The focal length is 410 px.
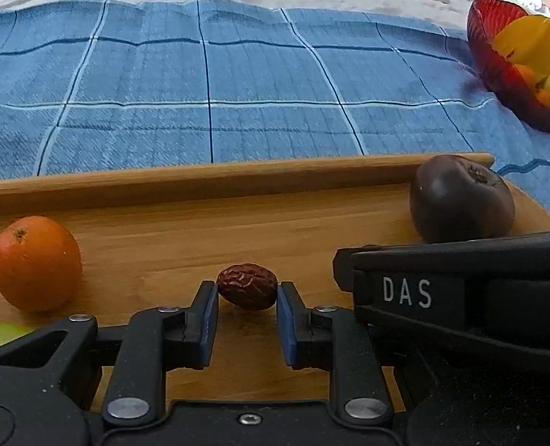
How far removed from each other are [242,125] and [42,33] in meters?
0.246

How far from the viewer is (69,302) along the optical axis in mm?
162

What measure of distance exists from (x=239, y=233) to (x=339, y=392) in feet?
0.468

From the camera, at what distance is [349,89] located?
343mm

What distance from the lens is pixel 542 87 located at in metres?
0.381

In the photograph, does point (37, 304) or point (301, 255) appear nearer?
point (37, 304)

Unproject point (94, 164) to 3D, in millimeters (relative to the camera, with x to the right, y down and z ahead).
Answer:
(-111, -35, 230)

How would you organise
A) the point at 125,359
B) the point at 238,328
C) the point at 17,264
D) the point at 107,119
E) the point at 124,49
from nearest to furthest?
the point at 125,359 → the point at 17,264 → the point at 238,328 → the point at 107,119 → the point at 124,49

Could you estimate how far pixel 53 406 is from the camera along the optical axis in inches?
2.21

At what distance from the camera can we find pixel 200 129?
27.0 centimetres

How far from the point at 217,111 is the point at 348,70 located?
0.502ft

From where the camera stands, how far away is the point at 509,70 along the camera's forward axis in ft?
1.188

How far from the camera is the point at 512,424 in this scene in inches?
2.09

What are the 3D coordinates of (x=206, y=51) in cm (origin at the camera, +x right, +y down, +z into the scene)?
(-6.1, -15.6, 34.2)

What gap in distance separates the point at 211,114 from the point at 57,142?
11.1 cm

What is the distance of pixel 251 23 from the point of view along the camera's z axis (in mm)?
402

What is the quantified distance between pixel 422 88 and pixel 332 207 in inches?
8.72

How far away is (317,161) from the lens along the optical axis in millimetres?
230

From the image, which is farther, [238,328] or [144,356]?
[238,328]

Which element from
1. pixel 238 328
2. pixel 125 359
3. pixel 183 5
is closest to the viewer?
pixel 125 359

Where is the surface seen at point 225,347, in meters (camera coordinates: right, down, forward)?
(-0.020, 0.052, 0.164)

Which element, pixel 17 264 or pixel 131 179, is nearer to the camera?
pixel 17 264

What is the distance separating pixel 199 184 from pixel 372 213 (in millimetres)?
99
